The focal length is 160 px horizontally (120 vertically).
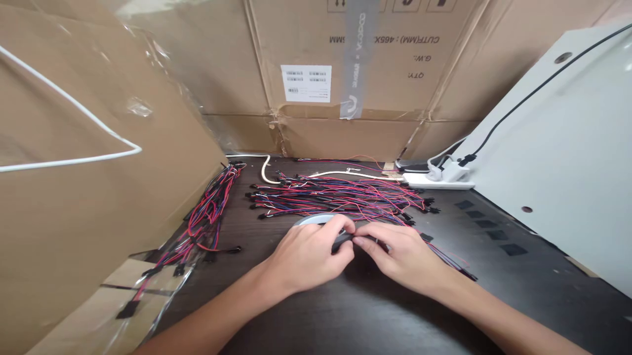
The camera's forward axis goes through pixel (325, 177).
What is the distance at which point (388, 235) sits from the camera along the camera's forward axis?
0.587 feet

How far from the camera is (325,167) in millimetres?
471

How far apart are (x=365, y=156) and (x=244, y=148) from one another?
39.3 cm

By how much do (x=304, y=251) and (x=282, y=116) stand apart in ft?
1.267

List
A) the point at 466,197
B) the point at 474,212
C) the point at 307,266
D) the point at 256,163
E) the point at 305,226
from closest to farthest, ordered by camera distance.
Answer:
1. the point at 307,266
2. the point at 305,226
3. the point at 474,212
4. the point at 466,197
5. the point at 256,163

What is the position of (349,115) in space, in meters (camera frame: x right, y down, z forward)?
(0.057, -0.192, 0.363)

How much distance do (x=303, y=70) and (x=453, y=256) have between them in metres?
0.514

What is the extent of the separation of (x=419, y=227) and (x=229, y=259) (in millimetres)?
342

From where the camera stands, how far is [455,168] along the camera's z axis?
1.168ft

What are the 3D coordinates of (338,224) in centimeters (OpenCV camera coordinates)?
(1.6, 7.5, 18.4)

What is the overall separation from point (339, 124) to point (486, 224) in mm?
423

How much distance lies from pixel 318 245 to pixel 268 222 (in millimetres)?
176

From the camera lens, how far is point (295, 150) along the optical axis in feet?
1.609

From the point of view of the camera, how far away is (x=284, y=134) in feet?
1.443

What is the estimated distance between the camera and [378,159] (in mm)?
505

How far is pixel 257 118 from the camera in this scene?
1.310 feet

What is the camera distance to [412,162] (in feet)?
1.607

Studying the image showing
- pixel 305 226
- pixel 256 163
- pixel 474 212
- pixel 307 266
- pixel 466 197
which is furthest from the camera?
pixel 256 163

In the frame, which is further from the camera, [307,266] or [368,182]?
[368,182]

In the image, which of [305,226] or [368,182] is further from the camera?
[368,182]

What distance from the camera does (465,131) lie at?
0.398 metres

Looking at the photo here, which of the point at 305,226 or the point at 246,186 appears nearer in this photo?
the point at 305,226

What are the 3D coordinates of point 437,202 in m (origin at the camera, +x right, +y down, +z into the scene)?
(0.258, 0.077, 0.355)
